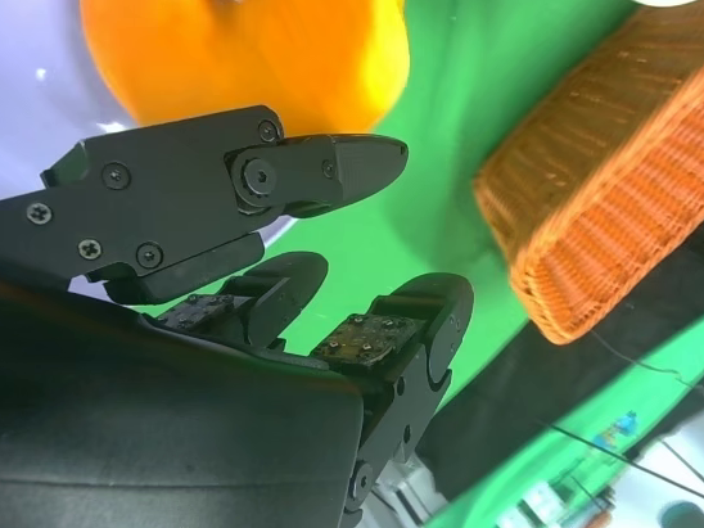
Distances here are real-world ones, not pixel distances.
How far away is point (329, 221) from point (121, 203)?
0.210 meters

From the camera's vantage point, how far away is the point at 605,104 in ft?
0.976

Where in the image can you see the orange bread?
(249,35)

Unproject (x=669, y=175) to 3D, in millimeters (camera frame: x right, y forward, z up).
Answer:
(267, 408, 75)

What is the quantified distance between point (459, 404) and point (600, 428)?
23.4 cm

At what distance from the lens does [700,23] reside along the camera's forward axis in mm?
283

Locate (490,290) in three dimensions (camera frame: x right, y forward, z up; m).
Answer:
(0.127, 0.455, -0.025)

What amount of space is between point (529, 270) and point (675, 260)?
67.5 cm

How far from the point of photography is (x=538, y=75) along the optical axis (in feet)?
1.037

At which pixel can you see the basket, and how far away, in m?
(646, 183), 0.413 m

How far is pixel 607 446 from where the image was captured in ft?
2.873

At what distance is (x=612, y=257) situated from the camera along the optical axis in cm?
40.9

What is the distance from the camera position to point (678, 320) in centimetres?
77.2

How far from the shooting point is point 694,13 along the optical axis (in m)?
0.292

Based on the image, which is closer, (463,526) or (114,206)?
(114,206)

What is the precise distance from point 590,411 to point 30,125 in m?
0.829

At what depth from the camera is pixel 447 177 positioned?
32.9 cm

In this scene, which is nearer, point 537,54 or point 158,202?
point 158,202

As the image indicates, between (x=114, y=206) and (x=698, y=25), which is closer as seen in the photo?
(x=114, y=206)
